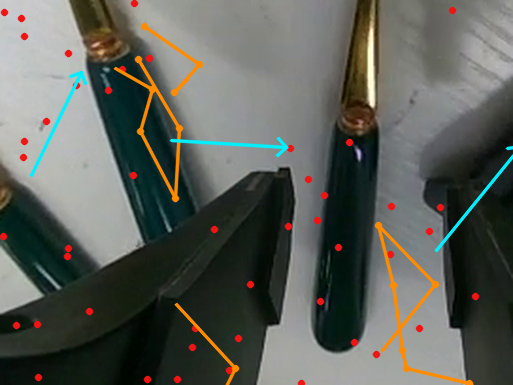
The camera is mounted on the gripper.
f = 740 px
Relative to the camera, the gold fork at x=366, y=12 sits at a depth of 0.143 meters.
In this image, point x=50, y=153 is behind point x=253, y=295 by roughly 0.055 meters.
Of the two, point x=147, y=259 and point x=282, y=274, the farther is point x=282, y=274.
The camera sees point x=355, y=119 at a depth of 0.156 meters.
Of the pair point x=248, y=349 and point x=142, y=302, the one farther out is point x=248, y=349.
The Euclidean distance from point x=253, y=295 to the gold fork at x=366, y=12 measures 0.058 meters.
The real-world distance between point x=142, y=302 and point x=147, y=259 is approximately 0.016 meters.
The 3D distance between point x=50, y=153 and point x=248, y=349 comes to 0.083 meters.
